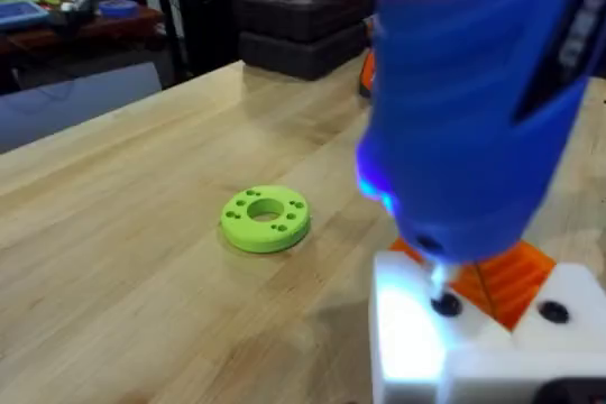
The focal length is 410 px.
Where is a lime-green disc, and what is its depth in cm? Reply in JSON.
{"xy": [265, 213], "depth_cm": 43.8}
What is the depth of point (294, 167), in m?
0.52
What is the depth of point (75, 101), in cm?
135.5
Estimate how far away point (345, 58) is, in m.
0.81
